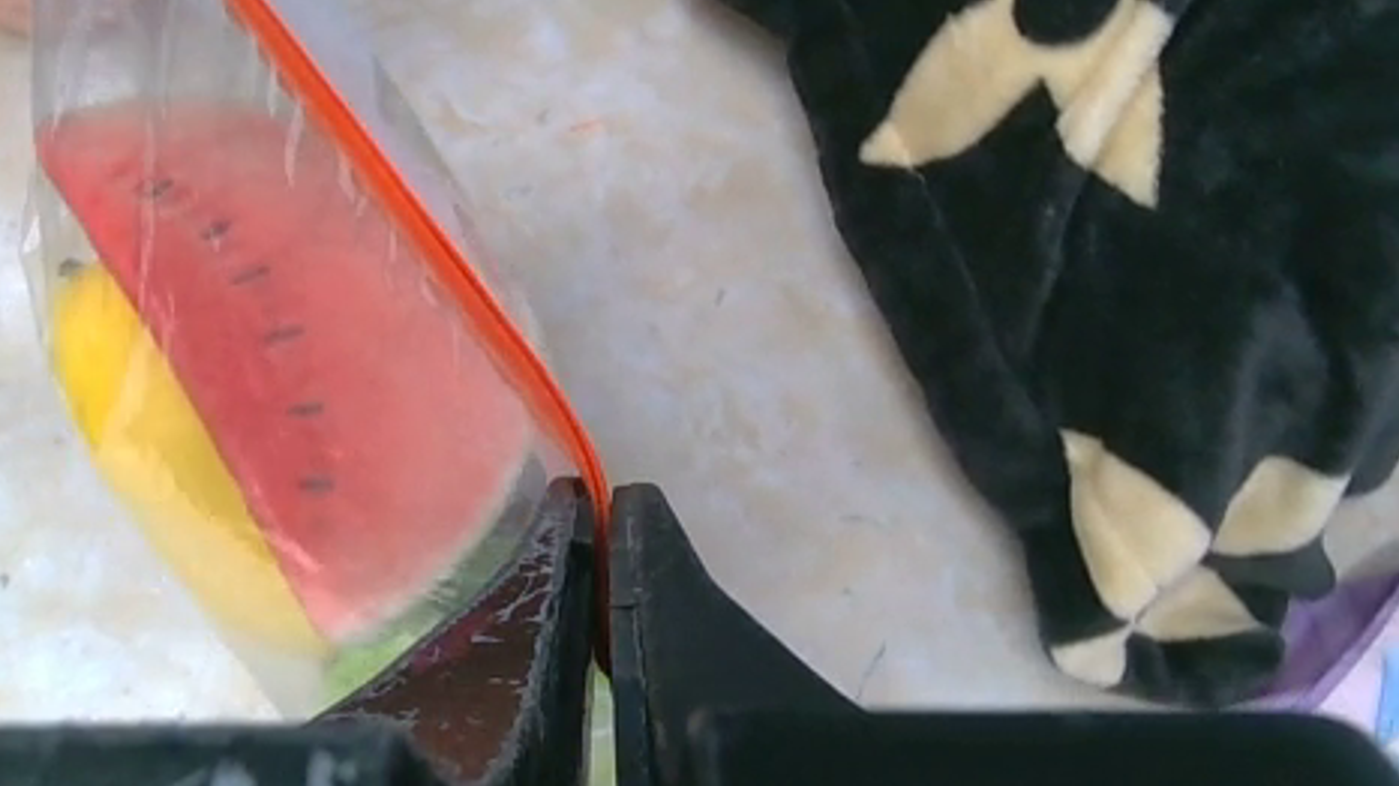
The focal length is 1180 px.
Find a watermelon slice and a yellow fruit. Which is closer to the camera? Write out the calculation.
Watermelon slice: at (373, 436), depth: about 23.2 cm
Yellow fruit: at (145, 436), depth: about 26.3 cm
Compare the depths: 23.2 < 26.3
Answer: watermelon slice
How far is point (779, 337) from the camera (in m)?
0.462
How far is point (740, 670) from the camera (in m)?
0.084
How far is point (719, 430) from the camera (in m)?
0.445
